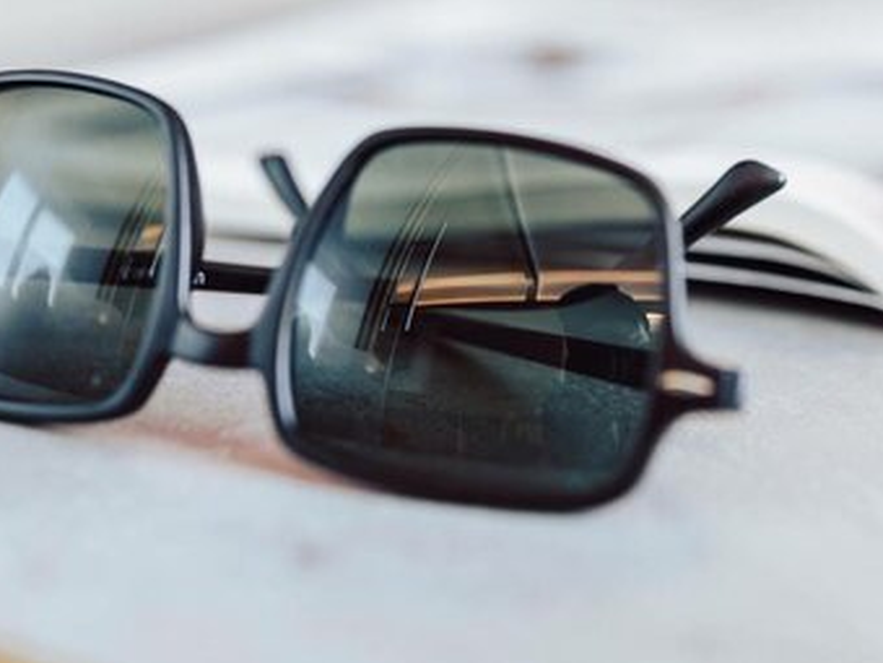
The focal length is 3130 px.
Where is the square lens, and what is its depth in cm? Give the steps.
Position in the image: (479, 326)
Opposite edges: (276, 373), (666, 284)
Size in pixels = √((666 - 276)² + (373 - 284)²) = 400 px
Physical size ≈ 5.9 cm
Distance from the camera = focal length · physical size / size in pixels = 3130 · 5.9 / 400 = 46.2 cm
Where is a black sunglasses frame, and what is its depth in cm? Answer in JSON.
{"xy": [276, 313], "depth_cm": 46.0}
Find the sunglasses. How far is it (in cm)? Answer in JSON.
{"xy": [357, 308], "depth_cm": 46.5}
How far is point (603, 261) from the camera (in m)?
0.462
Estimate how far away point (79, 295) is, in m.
0.481
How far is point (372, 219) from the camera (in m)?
0.469
